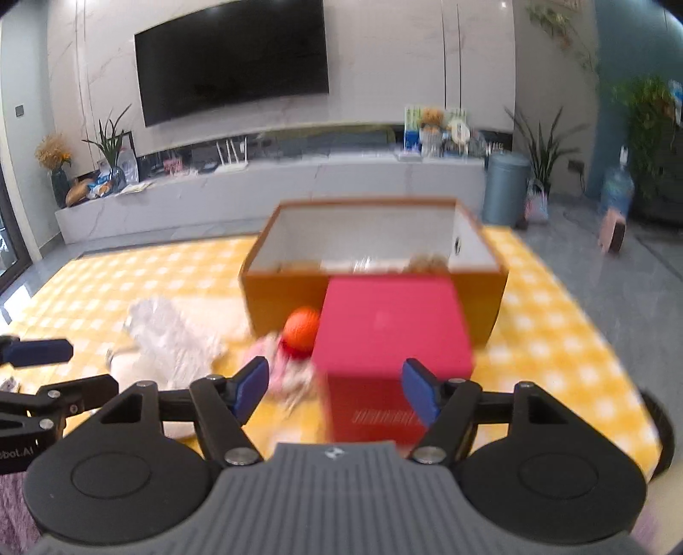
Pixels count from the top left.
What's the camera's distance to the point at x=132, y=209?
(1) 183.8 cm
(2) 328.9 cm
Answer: 1
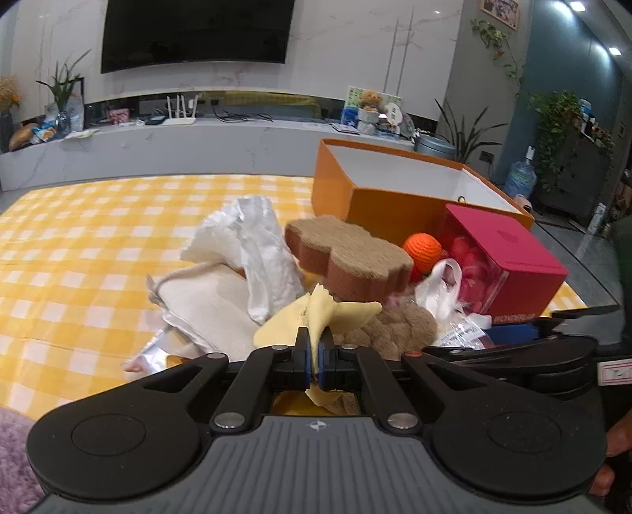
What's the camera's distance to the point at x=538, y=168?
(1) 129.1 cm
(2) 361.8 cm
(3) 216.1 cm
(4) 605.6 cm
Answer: 3
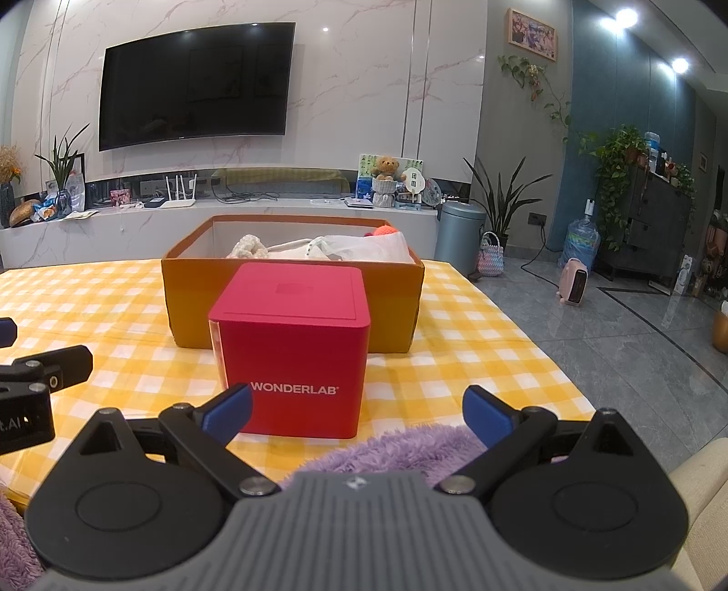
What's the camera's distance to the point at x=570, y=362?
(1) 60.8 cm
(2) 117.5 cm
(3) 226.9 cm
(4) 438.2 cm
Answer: 2
